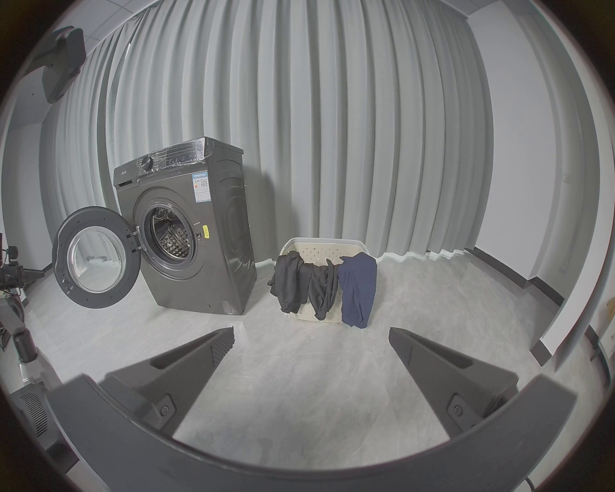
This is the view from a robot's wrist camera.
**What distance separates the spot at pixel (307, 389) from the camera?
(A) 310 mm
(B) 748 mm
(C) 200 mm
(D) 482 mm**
(D)

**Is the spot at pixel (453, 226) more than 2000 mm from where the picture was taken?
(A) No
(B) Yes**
(A)

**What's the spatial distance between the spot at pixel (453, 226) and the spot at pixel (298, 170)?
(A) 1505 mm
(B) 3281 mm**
(A)

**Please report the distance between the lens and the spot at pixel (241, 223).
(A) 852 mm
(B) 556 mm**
(A)

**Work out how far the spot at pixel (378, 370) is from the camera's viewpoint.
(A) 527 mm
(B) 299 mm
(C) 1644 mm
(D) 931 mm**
(A)

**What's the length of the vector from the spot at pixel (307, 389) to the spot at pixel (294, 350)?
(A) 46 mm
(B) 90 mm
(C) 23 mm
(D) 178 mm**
(D)

